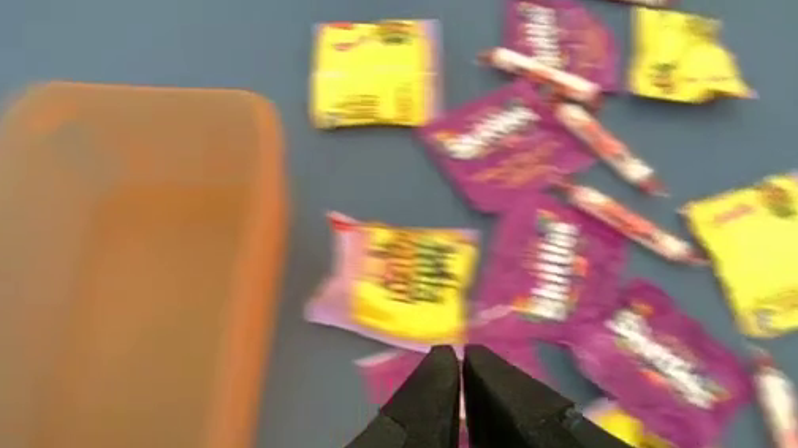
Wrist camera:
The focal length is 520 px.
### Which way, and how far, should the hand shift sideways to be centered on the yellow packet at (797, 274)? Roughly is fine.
Roughly 198 mm to the right.

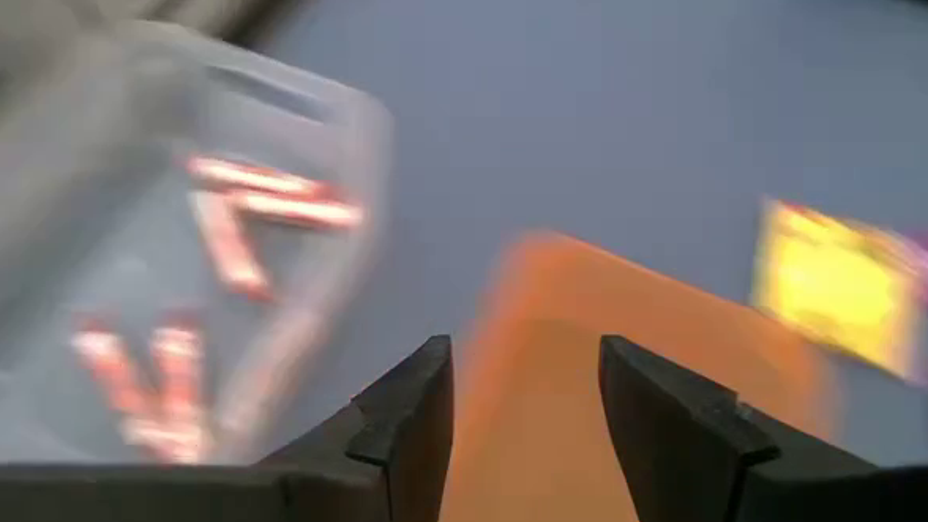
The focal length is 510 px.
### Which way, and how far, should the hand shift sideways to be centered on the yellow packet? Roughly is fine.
Roughly 179 mm to the right.

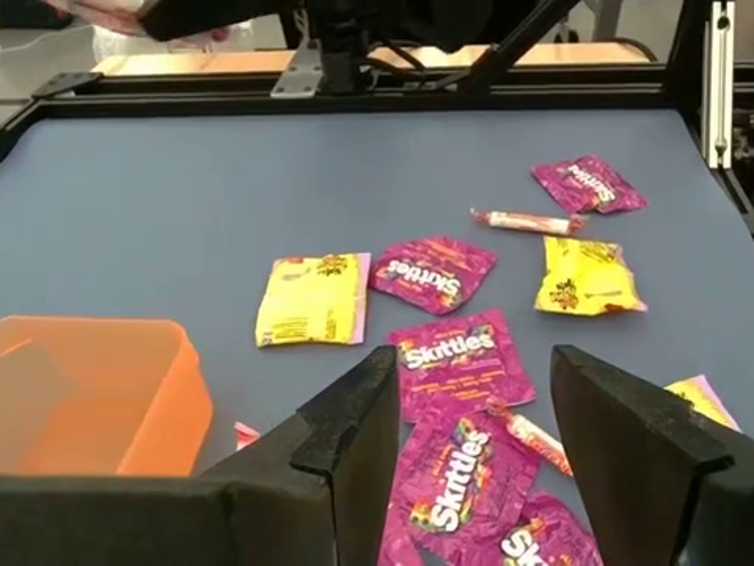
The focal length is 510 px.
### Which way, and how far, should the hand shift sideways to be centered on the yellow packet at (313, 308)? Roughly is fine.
Roughly 90 mm to the left.

